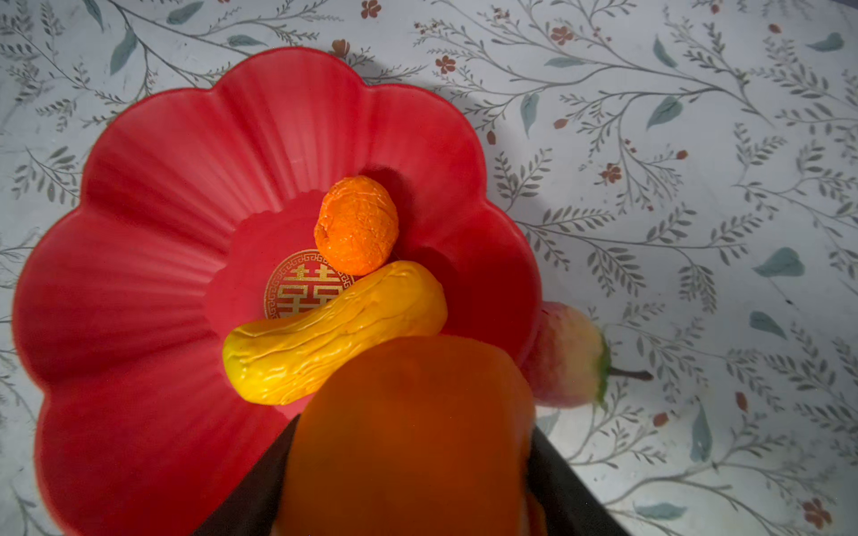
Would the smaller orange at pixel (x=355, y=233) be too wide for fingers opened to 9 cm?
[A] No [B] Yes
[A] No
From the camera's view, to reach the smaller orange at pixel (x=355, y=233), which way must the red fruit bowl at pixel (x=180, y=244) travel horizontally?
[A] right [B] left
[A] right
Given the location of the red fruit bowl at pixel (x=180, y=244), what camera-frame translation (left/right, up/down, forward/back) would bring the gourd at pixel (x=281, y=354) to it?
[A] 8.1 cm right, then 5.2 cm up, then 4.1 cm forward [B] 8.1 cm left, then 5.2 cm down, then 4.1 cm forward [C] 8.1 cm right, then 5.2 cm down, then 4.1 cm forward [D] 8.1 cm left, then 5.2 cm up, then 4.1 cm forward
[D] 8.1 cm left, then 5.2 cm up, then 4.1 cm forward
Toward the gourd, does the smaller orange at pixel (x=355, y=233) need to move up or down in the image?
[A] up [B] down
[B] down
